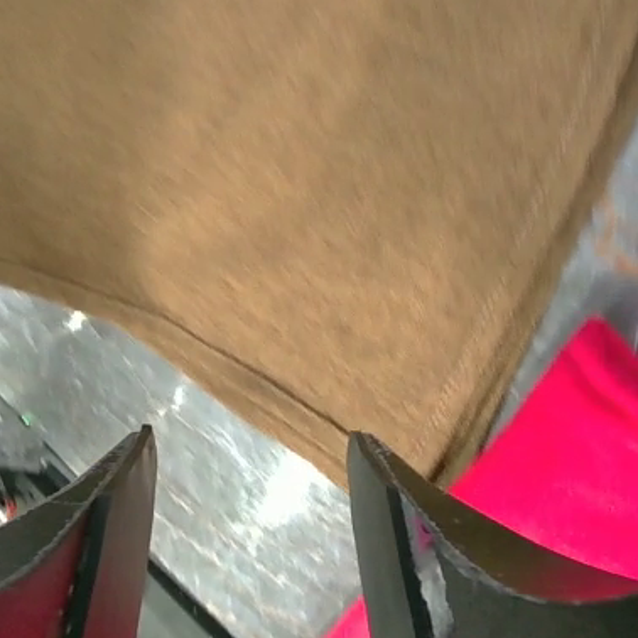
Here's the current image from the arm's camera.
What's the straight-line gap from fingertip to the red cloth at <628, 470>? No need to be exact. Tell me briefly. I estimate 9 cm.
